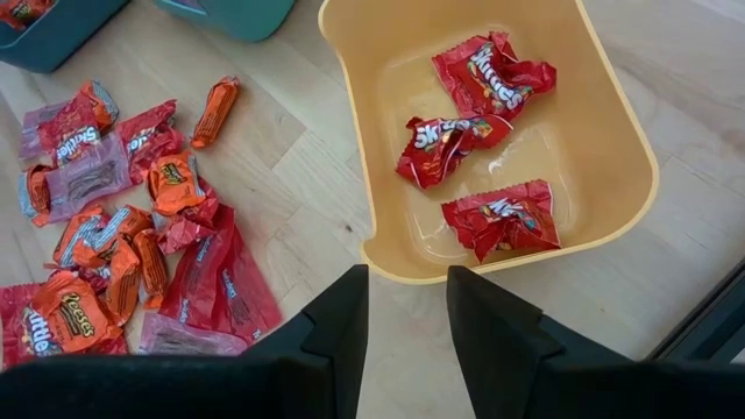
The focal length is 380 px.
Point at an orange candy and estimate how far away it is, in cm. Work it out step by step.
Location: (224, 93)
Edge pixels: (201, 147), (231, 75)
Size in pixels = sqrt((231 - 201)^2 + (147 - 75)^2) = 78 px
True size: about 7.2 cm
Distance = focal length * true size / size in pixels = 380 * 7.2 / 78 = 35.1 cm
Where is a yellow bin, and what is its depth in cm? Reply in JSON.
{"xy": [575, 146], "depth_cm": 23.5}
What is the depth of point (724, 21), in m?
0.24
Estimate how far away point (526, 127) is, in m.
0.26
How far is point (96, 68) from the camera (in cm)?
43.8
